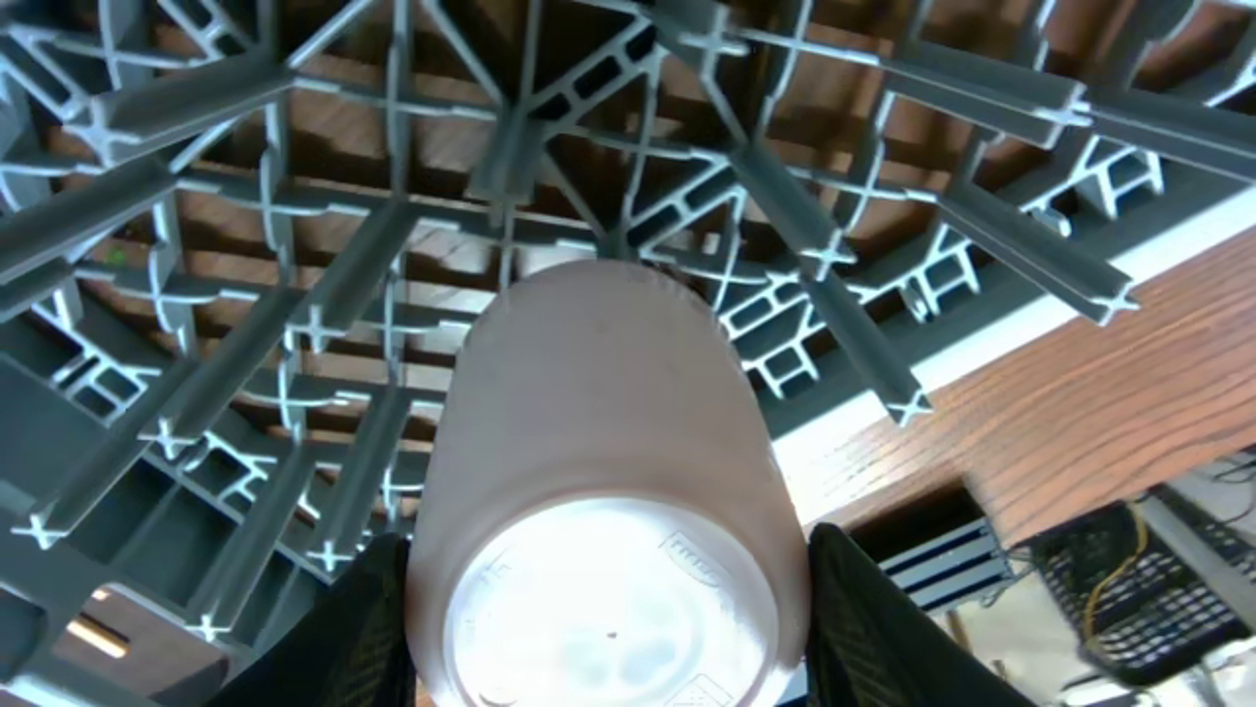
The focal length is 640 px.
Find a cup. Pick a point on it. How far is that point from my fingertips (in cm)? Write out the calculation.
Where the fingertips would meet: pixel (620, 584), depth ≈ 9.5 cm
Cup: pixel (599, 493), depth ≈ 7.2 cm
Ahead = object depth − fingertip depth = 7.2 − 9.5 = -2.3 cm
Right of the fingertips ≈ -0.2 cm
Down from the fingertips ≈ -1.9 cm
Straight-line distance = √(ahead² + right² + down²) = √((-2.3)² + (-0.2)² + (-1.9)²) = 3.0 cm
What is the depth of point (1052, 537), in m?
1.52
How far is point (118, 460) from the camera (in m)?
0.19
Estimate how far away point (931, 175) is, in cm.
22.8
